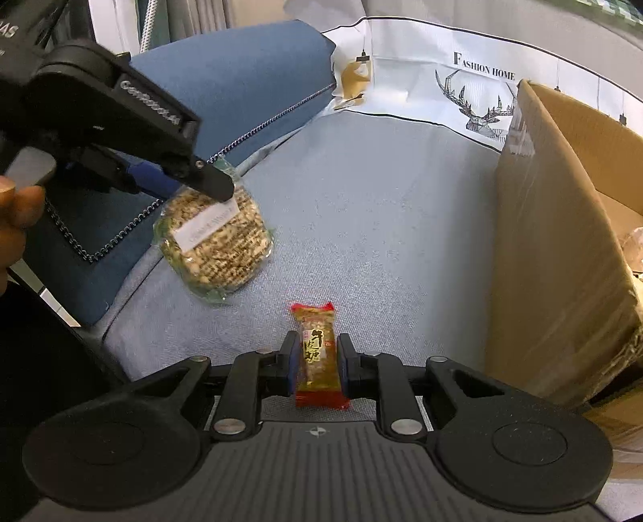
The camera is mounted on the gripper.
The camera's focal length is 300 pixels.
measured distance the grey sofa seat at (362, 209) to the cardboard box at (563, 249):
19 cm
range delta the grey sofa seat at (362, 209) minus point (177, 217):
11 cm
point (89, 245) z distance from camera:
18 cm
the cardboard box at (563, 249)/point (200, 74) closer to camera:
the cardboard box at (563, 249)
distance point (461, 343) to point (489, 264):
9 cm
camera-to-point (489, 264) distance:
23 cm
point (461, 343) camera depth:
18 cm
